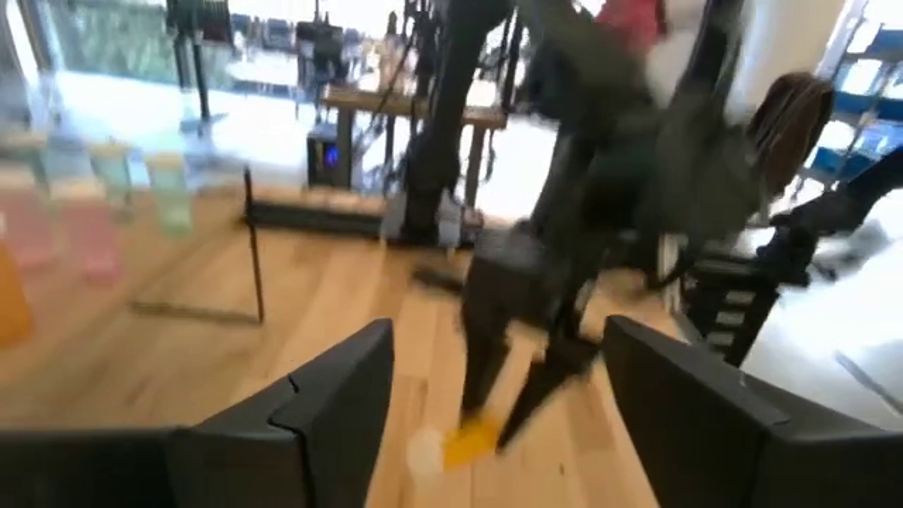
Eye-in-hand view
<question>Which horizontal direction in the frame should the gripper slide to get away from the large orange bottle?</question>
<answer>Right.</answer>
<question>To place the white cap at 74,189 at the large orange bottle, would a person move it down or up in the picture?</question>
<answer>Down.</answer>
<question>Left or right: which lateral move takes the gripper away from the white cap at 74,189?</question>
<answer>Right.</answer>
